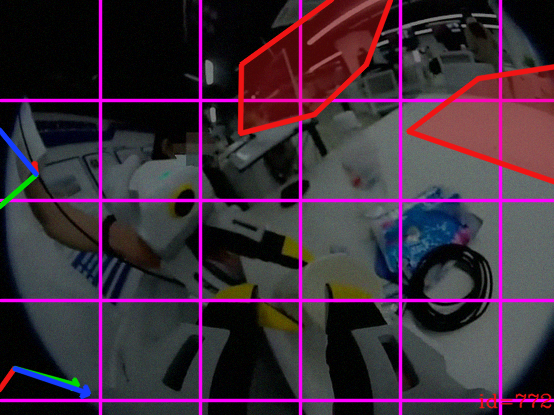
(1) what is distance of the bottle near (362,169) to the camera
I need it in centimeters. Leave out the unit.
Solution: 23.7
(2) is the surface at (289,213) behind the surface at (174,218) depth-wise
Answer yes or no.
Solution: Yes.
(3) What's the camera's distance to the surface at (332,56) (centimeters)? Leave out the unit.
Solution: 325.8
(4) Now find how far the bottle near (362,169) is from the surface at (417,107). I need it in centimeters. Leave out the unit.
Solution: 69.9
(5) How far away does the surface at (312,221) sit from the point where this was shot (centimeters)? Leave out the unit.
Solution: 36.5
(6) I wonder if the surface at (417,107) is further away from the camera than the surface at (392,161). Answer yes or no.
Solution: Yes.
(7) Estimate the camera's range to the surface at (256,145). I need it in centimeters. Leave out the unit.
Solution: 59.5
